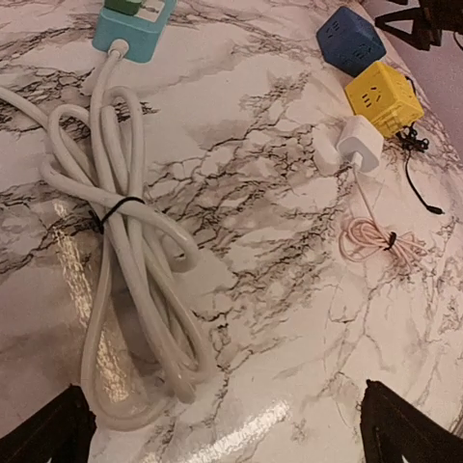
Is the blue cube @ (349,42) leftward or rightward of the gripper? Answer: Right
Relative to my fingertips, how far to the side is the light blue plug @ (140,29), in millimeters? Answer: Left by 59 millimeters
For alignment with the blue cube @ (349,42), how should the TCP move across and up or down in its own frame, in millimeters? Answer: Right by 146 millimeters and up by 163 millimeters
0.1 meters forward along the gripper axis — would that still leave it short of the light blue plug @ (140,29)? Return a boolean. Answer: True
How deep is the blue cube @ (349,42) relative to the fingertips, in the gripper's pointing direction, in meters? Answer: 0.316 meters
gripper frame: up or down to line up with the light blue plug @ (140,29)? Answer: Up
